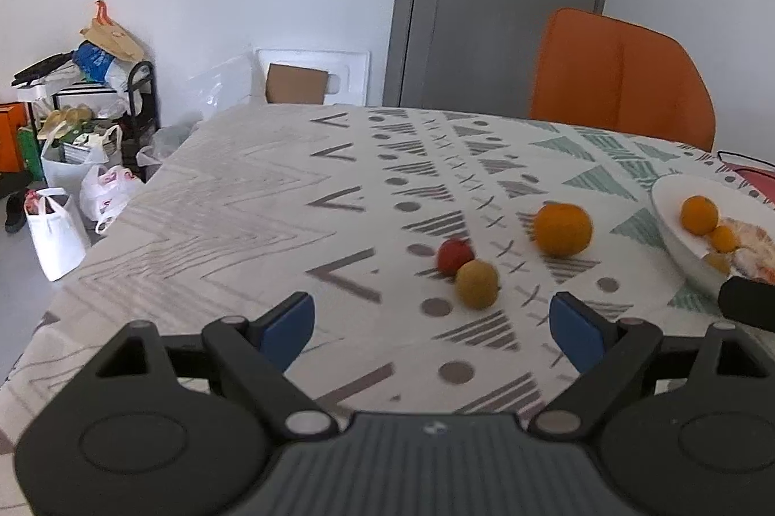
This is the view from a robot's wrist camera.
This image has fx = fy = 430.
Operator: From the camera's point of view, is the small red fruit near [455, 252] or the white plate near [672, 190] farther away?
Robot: white plate
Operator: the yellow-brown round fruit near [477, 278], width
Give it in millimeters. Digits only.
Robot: 25
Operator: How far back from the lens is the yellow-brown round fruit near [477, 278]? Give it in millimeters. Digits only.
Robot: 236
